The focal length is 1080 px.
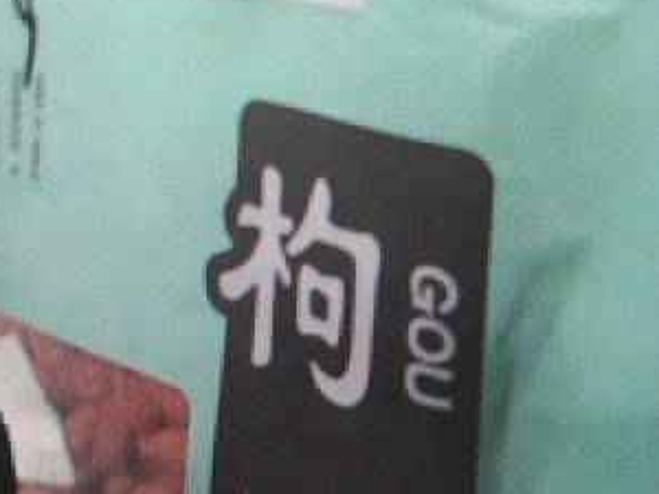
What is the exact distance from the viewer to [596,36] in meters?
0.077

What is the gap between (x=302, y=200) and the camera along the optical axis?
0.086 m

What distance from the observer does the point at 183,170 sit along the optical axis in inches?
3.70

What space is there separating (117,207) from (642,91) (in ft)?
0.159

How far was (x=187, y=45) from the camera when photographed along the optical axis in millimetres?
91

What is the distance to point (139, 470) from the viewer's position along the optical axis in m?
0.106

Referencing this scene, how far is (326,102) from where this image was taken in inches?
3.30

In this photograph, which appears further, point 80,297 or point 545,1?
point 80,297

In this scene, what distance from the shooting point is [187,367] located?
3.85 inches

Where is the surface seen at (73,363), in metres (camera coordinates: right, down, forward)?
(-0.026, 0.012, 0.110)

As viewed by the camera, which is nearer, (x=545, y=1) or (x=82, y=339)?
(x=545, y=1)

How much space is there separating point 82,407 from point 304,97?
0.044 m

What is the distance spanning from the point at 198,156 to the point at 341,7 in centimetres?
1.9

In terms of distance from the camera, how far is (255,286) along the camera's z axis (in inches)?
3.55

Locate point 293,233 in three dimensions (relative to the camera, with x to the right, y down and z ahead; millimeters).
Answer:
(-3, -1, 87)

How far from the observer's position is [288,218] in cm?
8.7

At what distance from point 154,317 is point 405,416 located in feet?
0.089

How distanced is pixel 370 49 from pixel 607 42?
1.7 centimetres

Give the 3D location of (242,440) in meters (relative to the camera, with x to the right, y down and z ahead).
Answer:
(-0.007, 0.017, 0.094)

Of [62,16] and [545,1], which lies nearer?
[545,1]

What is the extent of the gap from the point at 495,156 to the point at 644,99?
11 mm
